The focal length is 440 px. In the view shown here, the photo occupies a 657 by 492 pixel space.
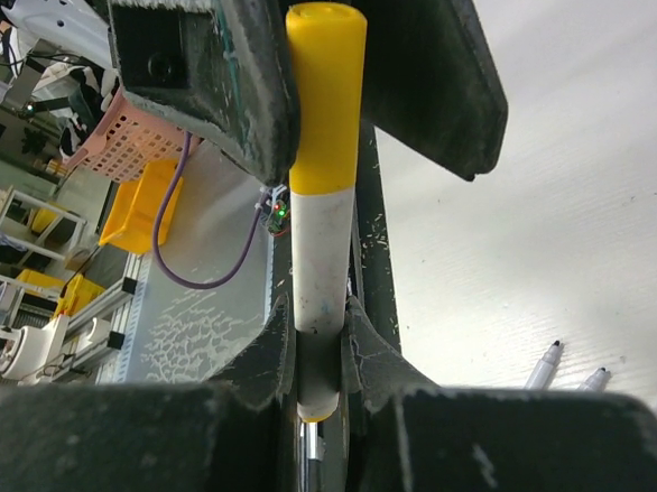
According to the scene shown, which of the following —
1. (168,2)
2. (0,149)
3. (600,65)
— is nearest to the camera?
(168,2)

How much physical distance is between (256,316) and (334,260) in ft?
1.441

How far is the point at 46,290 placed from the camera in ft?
11.618

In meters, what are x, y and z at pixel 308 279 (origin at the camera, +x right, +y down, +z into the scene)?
(-0.004, 0.007, 0.093)

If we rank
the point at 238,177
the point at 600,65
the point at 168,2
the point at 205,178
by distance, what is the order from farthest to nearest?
the point at 205,178, the point at 238,177, the point at 600,65, the point at 168,2

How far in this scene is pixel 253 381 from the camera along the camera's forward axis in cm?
7.7

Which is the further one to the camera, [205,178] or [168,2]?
[205,178]

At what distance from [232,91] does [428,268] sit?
0.324m

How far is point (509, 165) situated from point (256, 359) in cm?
33.0

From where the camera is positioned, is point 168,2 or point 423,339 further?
point 423,339

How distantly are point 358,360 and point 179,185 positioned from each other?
32.75 inches

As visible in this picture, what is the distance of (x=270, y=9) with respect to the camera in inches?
2.40

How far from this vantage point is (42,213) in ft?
14.172

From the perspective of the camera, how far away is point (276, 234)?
544mm

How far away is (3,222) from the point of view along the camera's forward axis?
163.64 inches

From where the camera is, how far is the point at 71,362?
819mm

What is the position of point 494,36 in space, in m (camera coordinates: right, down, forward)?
(0.165, -0.208, 0.434)

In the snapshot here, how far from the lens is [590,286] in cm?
28.1

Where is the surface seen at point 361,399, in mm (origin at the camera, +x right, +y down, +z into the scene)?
(5, 24, 68)

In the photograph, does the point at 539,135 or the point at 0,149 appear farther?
the point at 0,149

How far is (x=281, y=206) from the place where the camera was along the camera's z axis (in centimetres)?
55.4

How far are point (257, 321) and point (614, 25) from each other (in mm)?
438

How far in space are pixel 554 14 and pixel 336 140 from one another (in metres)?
0.426
